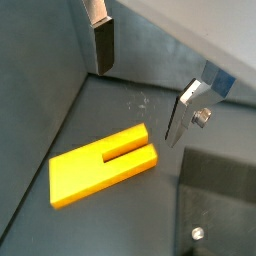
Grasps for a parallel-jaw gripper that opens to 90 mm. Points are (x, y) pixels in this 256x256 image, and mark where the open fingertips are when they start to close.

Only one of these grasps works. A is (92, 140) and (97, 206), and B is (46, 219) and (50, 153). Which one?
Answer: A

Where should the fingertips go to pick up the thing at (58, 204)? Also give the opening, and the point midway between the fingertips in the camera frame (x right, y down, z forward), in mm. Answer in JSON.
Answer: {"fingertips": [[99, 136], [107, 203]], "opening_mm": 87, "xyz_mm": [-33, 42, 237]}

